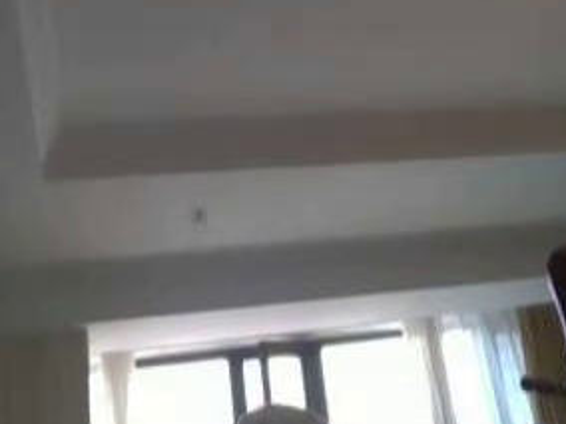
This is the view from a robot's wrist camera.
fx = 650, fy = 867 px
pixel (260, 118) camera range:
9.3 ft
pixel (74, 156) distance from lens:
8.5 ft
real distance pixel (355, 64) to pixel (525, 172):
4.5 ft
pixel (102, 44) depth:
7.3 ft
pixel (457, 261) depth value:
13.5 ft
